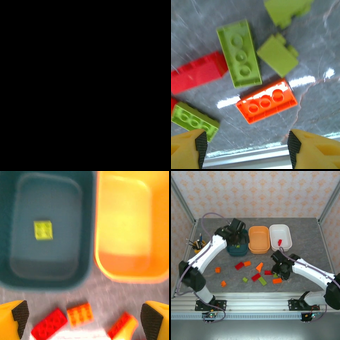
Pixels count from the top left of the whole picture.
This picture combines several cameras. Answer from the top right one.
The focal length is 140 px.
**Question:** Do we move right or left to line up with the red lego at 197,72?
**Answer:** left

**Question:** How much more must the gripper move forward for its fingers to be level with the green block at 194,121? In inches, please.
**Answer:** 3.1 inches

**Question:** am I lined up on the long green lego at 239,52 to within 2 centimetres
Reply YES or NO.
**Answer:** NO

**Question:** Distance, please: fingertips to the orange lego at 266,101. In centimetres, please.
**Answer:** 7.2 centimetres

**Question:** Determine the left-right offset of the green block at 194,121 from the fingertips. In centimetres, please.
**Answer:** 7.3 centimetres left

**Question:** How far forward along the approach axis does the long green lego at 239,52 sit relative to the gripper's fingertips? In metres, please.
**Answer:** 0.071 metres

